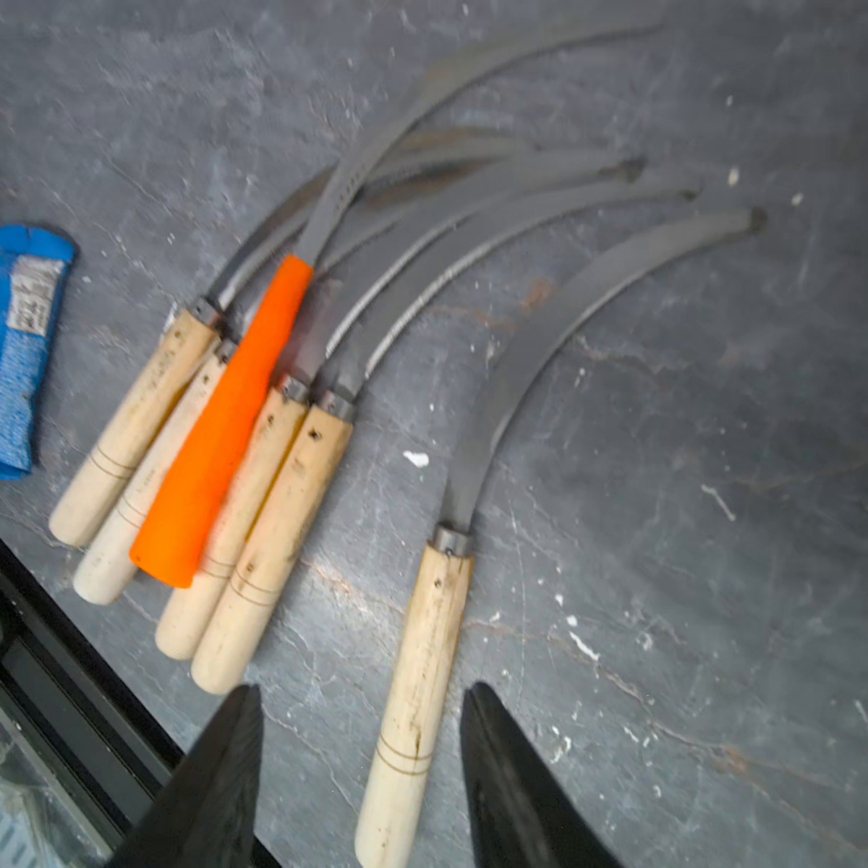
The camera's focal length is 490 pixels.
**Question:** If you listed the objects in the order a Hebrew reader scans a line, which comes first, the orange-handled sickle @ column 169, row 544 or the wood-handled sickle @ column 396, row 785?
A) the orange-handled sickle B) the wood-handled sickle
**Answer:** B)

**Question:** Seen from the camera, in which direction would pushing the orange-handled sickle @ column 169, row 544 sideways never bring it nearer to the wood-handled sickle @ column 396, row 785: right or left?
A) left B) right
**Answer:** A)

